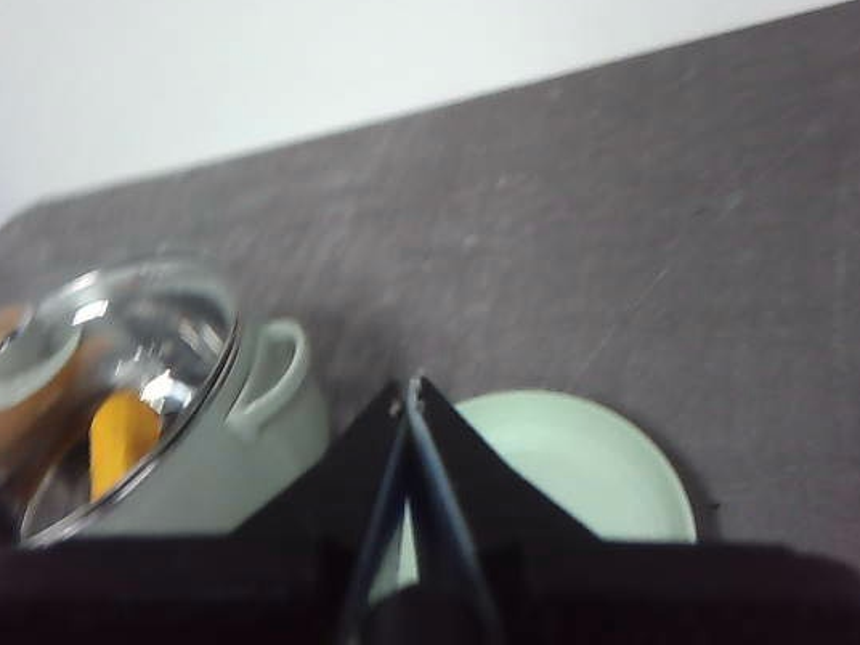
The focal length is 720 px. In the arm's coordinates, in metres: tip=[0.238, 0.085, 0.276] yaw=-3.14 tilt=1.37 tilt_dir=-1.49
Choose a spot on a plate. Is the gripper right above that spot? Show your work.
Plate: at (557, 477)
Going straight down, the gripper lands: below the image
Gap right in the image ≈ 0.002 m
Gap up in the image ≈ 0.179 m
Image right, in the arm's axes = (cos(yaw), sin(yaw)) = (cos(-3.14), sin(-3.14)) = (-1.000, -0.002)
Image up, in the arm's axes = (-sin(yaw), cos(yaw)) = (0.002, -1.000)
Move = gap right × image right + gap up × image up = 0.002 × (-1.000, -0.002) + 0.179 × (0.002, -1.000) = (-0.002, -0.179) m
Target = tip + move = (0.238, 0.085) + (-0.002, -0.179) = (0.236, -0.094) m
Distance to move = √((-0.002)² + (-0.179)²) = 0.179 m
Lined up (within 0.02 m)? 0.179 ≥ 0.02, so no
